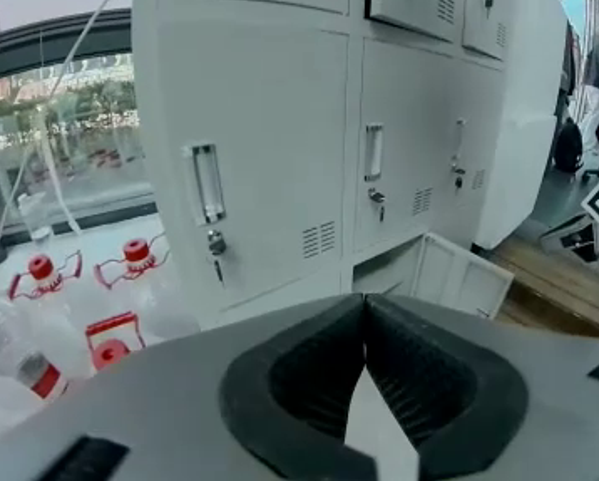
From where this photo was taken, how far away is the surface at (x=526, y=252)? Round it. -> 0.90 m
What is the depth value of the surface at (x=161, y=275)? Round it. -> 0.66 m
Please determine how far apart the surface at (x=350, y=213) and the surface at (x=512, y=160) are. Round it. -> 0.69 m
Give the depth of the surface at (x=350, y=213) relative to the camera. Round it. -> 0.49 m
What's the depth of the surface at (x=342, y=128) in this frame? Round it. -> 0.38 m
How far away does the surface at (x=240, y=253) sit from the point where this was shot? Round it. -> 0.42 m
